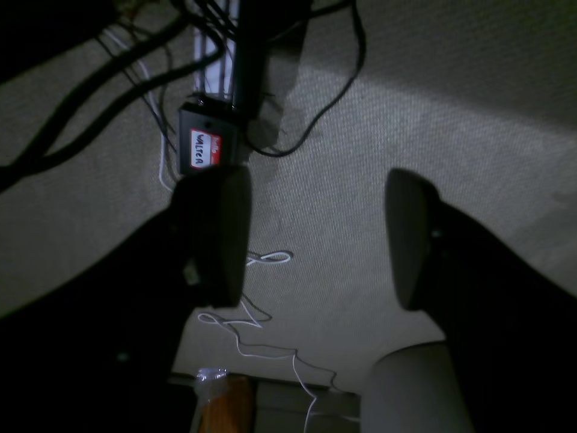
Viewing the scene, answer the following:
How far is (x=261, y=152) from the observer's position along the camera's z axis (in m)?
0.232

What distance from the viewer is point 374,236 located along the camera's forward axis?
270 mm

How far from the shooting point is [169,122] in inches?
8.85

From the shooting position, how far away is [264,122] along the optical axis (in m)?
0.217

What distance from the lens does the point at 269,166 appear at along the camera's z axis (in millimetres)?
238

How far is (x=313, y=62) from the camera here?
7.41 inches

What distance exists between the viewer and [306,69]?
19.1 centimetres

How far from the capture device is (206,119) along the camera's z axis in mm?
206

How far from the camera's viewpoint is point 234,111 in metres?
0.212
